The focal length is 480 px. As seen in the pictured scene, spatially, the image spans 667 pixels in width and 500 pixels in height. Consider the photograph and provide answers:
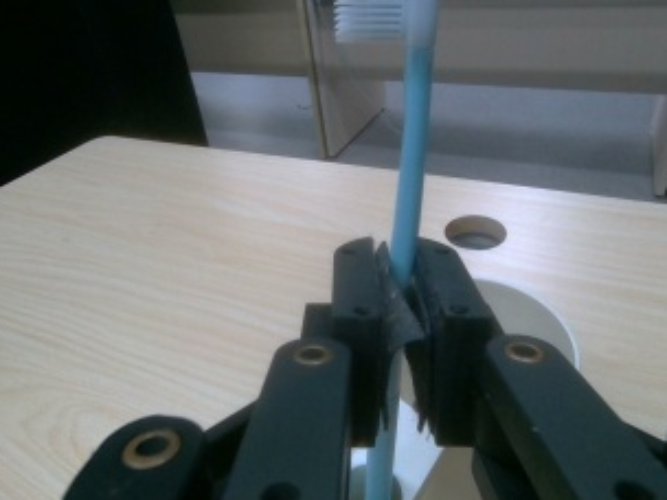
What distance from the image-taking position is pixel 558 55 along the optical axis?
133.6 centimetres

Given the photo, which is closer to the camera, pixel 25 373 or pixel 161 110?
pixel 25 373

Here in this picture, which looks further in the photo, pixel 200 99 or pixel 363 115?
pixel 200 99

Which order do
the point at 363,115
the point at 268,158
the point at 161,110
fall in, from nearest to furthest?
1. the point at 268,158
2. the point at 161,110
3. the point at 363,115

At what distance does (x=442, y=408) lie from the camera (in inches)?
3.04

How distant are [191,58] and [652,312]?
1908mm

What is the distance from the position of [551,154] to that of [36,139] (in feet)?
5.45

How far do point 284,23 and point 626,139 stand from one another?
1.33 metres

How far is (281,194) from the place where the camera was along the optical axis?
48.1 centimetres

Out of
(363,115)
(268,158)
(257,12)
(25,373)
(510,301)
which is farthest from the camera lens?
(363,115)

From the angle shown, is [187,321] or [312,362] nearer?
[312,362]

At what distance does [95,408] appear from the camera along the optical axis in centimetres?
29.9

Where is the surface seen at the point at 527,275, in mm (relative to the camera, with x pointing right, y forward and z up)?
(142, 343, -18)

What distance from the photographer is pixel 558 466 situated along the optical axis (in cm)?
4.8

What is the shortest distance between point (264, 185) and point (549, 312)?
36.4 centimetres

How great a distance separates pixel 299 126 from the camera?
7.260 feet

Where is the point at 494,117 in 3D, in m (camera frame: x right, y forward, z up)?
(0.703, 2.048, 0.579)

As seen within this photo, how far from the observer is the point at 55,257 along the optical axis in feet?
1.44

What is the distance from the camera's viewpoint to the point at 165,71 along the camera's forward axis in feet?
4.71

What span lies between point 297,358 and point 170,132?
5.246 ft

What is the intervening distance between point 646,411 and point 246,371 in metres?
0.23

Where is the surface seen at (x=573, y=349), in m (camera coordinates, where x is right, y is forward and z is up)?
(0.088, 0.171, -0.036)

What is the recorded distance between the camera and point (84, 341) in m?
0.35
